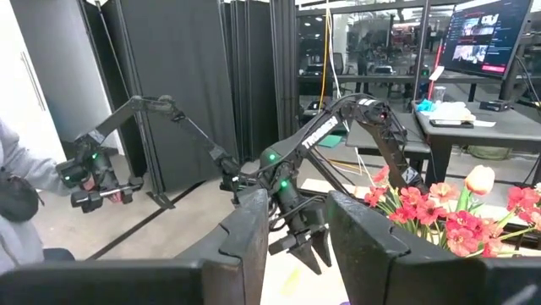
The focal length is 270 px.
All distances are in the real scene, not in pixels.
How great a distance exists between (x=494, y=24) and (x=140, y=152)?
2.91 meters

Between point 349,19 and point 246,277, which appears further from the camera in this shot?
point 349,19

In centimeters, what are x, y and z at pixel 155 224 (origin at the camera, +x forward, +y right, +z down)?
(228.4, -101.3, 60.9)

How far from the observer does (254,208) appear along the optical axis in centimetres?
8.6

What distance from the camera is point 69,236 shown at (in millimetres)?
2172

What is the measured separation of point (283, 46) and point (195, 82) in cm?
83.2

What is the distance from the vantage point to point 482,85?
125.12 inches

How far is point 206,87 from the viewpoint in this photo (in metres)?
2.48

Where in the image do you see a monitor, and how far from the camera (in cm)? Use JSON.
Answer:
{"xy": [489, 34], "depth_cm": 106.0}

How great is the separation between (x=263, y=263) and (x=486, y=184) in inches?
18.03

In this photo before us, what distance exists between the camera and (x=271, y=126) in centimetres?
299.7

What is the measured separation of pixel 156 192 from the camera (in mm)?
2653

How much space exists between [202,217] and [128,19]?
1.65 m

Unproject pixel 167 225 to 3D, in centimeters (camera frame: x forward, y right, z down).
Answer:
(226.5, -89.8, 61.0)

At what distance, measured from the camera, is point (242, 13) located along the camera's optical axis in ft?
8.05

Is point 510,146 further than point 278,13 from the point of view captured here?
No

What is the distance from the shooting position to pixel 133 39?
6.818 feet

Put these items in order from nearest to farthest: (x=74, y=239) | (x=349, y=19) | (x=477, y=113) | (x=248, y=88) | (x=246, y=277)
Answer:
(x=246, y=277) → (x=477, y=113) → (x=74, y=239) → (x=248, y=88) → (x=349, y=19)
